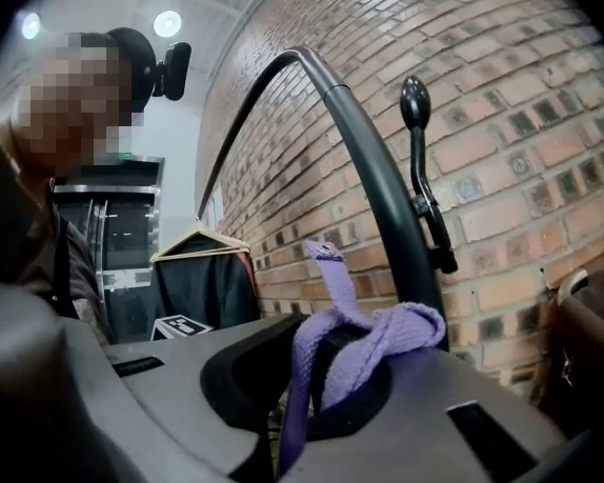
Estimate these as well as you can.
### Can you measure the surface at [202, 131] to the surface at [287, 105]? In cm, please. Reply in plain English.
Between the surface at [202, 131] and the surface at [287, 105], the distance is 271.0 centimeters.

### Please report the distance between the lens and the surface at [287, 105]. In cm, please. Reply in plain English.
The surface at [287, 105] sits 48.6 centimeters from the camera.

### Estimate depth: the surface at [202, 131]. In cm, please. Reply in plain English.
The distance from the camera to the surface at [202, 131] is 212.2 centimeters.

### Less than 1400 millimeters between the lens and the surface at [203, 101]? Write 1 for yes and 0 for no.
0

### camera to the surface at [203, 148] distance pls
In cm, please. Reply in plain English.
The z-distance from the camera to the surface at [203, 148] is 179.5 centimeters.

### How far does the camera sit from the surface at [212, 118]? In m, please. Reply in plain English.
The surface at [212, 118] is at a depth of 1.575 meters.

